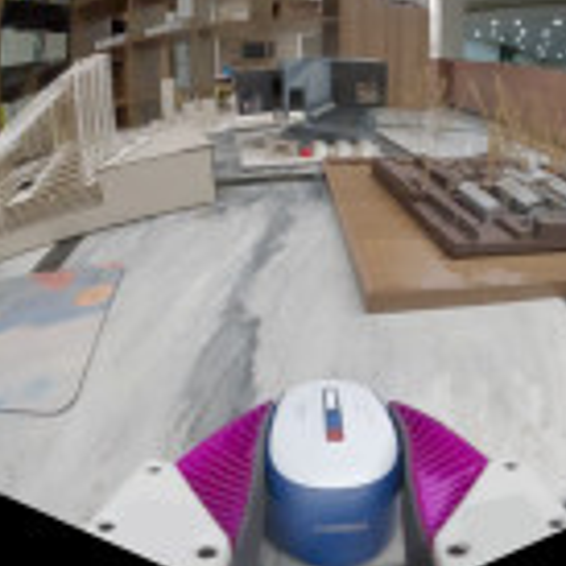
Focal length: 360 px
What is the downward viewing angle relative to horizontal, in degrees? ~34°
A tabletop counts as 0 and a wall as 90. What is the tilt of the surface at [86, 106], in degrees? ~89°
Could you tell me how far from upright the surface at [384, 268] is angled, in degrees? ~89°
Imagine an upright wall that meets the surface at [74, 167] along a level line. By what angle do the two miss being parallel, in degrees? ~4°
